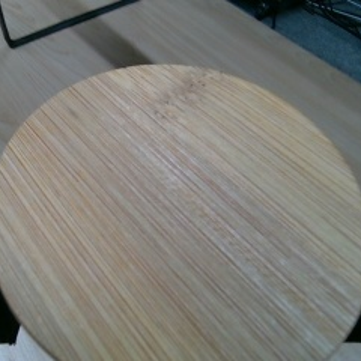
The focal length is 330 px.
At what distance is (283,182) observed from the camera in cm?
7.6

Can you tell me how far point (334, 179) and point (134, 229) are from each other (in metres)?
0.046

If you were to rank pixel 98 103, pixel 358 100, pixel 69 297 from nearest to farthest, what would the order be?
pixel 69 297 < pixel 98 103 < pixel 358 100

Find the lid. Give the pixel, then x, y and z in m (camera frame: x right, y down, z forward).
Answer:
(178, 218), at (-0.001, 0.008, 0.068)

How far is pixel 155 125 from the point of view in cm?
8.0

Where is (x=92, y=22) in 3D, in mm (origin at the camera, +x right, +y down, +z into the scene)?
(-123, -222, 442)

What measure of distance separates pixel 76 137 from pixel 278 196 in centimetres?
4.7

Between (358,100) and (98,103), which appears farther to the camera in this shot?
(358,100)

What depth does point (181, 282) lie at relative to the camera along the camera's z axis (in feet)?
0.204

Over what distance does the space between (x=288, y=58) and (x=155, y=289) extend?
1.515 feet

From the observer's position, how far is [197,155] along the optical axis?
7.7cm

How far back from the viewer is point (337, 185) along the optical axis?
7.8 centimetres

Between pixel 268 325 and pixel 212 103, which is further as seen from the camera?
pixel 212 103

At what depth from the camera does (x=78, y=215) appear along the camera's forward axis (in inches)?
2.57

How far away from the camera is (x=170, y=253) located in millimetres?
65

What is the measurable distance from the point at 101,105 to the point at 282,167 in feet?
0.148

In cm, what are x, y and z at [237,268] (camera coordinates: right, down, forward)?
(1.0, 1.7, 6.5)

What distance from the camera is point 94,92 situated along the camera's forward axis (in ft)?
0.271
